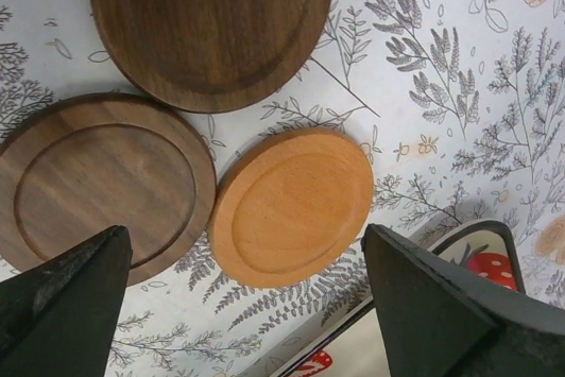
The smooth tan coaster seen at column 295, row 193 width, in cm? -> 8.8 centimetres
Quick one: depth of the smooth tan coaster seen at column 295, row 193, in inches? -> 8.6 inches
